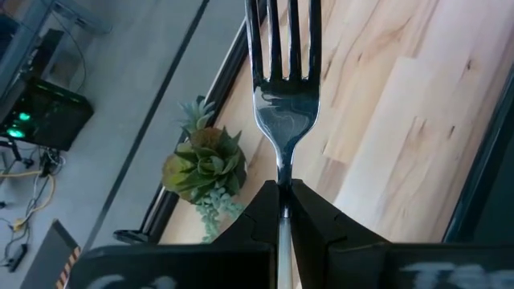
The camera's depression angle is 57°.
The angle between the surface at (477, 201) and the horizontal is 44°.
